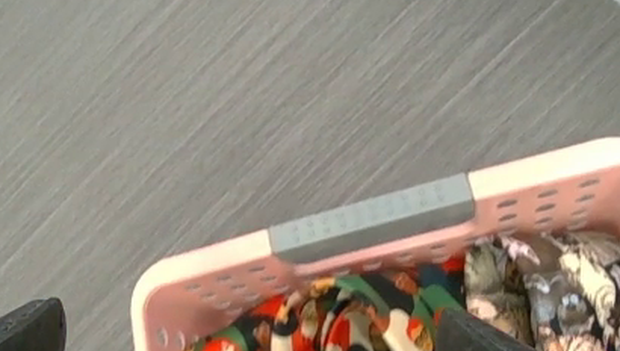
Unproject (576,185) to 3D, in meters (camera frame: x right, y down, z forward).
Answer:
(0.098, 0.004, 0.250)

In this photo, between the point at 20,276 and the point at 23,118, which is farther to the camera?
the point at 23,118

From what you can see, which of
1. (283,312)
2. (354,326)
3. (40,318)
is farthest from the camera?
(354,326)

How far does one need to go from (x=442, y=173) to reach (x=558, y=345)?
11.6 cm

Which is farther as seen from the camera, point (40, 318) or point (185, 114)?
point (185, 114)

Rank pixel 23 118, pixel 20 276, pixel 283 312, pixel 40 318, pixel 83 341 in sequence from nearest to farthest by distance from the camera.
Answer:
1. pixel 40 318
2. pixel 283 312
3. pixel 83 341
4. pixel 20 276
5. pixel 23 118

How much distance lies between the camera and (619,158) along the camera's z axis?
0.779 feet

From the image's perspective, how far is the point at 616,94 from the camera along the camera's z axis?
333 millimetres

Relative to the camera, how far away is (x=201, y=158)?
380mm

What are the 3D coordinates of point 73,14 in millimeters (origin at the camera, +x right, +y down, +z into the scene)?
(-161, -109, 445)

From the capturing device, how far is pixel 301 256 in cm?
26.4

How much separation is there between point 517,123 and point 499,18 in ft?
0.197

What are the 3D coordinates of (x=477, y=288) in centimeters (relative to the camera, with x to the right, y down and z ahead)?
(7.2, 4.9, 28.5)

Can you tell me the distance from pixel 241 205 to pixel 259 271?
97 mm

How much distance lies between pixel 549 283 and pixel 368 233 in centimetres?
7.3

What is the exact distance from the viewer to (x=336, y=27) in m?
0.387

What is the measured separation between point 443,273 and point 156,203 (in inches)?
6.90

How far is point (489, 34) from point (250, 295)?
0.187 meters

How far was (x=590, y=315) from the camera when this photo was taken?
255 mm

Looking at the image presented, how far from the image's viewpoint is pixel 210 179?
374 millimetres

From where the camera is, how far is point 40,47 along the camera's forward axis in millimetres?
443

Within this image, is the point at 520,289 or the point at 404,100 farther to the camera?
the point at 404,100

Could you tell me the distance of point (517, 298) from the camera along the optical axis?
0.286 m
